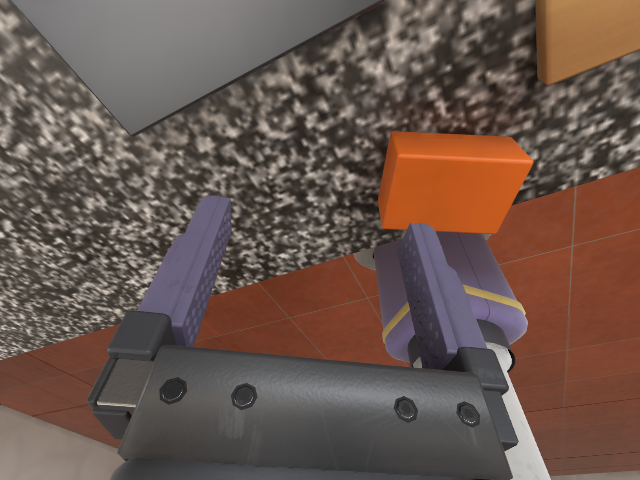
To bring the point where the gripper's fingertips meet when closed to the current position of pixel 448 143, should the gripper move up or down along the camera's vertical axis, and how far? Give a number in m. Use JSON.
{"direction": "up", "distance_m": 0.047}

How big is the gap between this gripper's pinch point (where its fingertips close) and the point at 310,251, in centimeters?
12.5

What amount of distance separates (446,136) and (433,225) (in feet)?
0.17

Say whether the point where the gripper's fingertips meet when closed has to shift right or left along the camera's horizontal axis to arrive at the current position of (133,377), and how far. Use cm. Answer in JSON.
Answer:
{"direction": "left", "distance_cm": 3.9}

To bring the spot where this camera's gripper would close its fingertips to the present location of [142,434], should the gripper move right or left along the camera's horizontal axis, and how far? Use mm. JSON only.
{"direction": "left", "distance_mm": 29}

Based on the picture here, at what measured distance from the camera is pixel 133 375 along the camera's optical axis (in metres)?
0.07

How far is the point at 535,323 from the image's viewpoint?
1.93 metres

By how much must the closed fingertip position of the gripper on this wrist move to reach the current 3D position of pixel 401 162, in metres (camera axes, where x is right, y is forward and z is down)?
(0.042, 0.037, -0.034)

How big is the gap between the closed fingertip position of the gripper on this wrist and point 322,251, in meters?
0.12

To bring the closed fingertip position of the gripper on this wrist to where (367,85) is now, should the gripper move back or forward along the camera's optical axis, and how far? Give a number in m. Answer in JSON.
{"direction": "forward", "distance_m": 0.041}

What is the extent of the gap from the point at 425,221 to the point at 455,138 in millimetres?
49

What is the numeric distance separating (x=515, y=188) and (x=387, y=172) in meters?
0.07

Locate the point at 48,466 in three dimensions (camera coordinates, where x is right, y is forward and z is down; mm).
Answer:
(-2706, 3252, 2257)

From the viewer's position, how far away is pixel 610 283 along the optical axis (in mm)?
1677

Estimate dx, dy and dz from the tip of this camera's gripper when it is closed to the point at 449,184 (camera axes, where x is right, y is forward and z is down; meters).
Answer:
(0.070, 0.045, -0.024)

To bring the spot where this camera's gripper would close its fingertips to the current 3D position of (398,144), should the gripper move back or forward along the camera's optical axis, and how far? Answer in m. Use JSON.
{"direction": "forward", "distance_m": 0.043}

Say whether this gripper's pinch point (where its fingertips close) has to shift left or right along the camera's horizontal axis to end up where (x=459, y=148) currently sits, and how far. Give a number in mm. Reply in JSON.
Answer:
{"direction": "right", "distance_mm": 74}

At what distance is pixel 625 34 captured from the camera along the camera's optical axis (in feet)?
0.47

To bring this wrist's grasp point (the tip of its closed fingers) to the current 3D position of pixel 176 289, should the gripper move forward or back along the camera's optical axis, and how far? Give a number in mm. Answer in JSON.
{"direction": "back", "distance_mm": 43}

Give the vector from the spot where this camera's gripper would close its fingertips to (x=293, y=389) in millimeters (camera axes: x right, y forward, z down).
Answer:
(-5, -67, 35)
